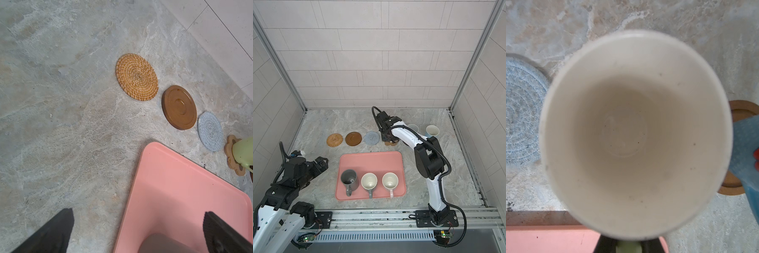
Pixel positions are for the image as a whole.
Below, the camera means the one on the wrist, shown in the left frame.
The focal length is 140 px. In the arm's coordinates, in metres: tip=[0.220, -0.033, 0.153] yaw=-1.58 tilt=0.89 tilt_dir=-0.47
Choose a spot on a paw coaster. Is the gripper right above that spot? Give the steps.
Paw coaster: pixel (230, 143)
Spot straight below the gripper: (90, 197)
Offset right in the image ≈ 0.405 m
Offset up in the image ≈ 0.125 m
Image right, in the arm's axes = (cos(yaw), sin(yaw)) = (cos(-1.58), sin(-1.58)) = (-0.009, -1.000)
Image up, in the arm's axes = (-sin(yaw), cos(yaw)) = (1.000, -0.009)
Move = offset right × image right + offset up × image up = 0.405 × (-0.009, -1.000) + 0.125 × (1.000, -0.009) = (0.121, -0.406) m
Goal = tip + move = (0.220, -0.033) + (0.121, -0.406) = (0.341, -0.439) m
Distance to move = √(0.121² + (-0.406)²) = 0.424 m
Lined up (within 0.02 m)? 0.424 ≥ 0.02, so no
